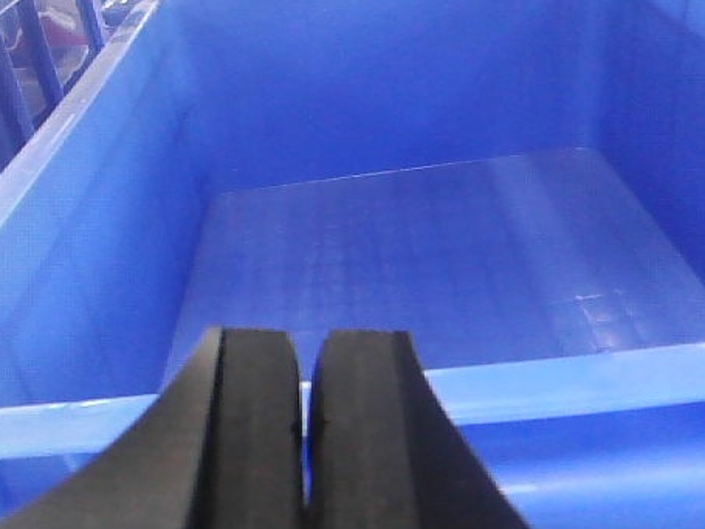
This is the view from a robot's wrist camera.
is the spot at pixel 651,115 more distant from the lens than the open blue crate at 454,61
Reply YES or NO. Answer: NO
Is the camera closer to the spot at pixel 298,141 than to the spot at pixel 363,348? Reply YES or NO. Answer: NO
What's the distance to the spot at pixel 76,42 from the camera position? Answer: 78.6 centimetres
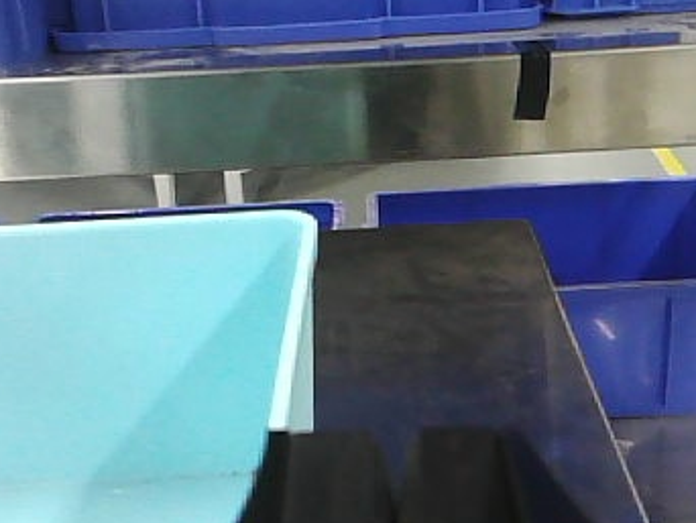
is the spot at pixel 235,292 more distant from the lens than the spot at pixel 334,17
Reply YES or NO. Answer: NO
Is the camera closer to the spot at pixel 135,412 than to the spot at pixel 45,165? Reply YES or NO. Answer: YES
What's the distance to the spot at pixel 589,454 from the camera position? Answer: 38.4 centimetres
